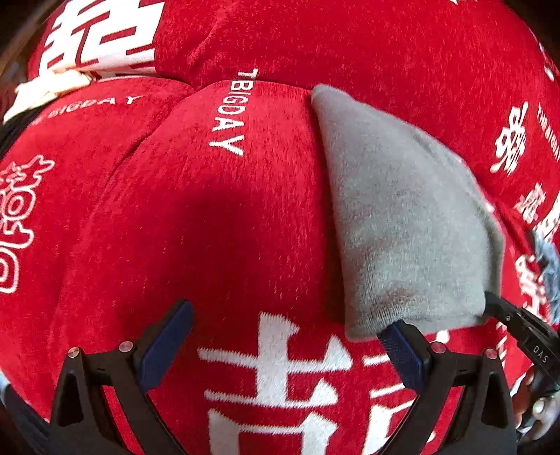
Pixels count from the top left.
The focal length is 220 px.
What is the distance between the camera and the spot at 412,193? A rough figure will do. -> It's roughly 13 cm from the lens.
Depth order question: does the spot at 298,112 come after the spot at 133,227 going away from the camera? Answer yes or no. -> yes
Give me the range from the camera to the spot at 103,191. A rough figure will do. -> Roughly 15 cm from the viewpoint.
